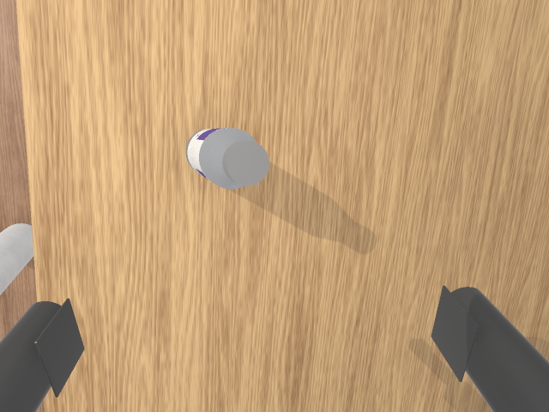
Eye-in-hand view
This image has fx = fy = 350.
Calculate the distance from point (373, 38) to the bottle seen at (232, 159).
28.0 cm
Depth of the bottle seen at (232, 159) from the viewer?
22.7 cm
What distance separates point (271, 180) from the camera?
39.4 cm
closer to camera: point (132, 209) or point (373, 38)?
Point (132, 209)
what depth is point (188, 236) at
37.2 cm
